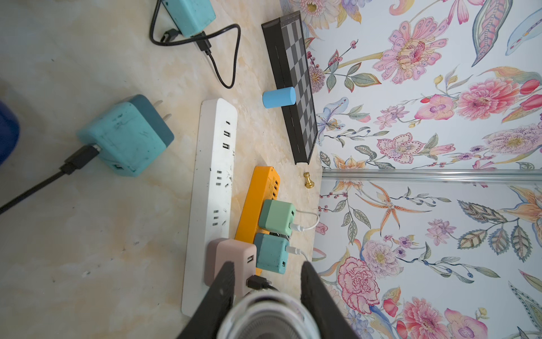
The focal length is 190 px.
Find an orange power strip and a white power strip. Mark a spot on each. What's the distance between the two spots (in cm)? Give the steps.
Orange power strip: pixel (264, 186), depth: about 30.7 cm
White power strip: pixel (215, 150), depth: about 21.1 cm
Gap across the image: about 7.1 cm
Depth gap = 30.7 - 21.1 = 9.6 cm
Straight-line distance = sqrt(gap across the image^2 + depth gap^2) = sqrt(7.1^2 + 9.6^2) = 11.9 cm
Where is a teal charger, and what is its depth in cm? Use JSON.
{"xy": [132, 136], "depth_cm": 13.4}
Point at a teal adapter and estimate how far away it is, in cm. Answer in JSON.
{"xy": [271, 254], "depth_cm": 24.8}
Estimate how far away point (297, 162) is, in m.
0.528
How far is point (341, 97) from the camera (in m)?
0.627
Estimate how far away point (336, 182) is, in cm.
92.8
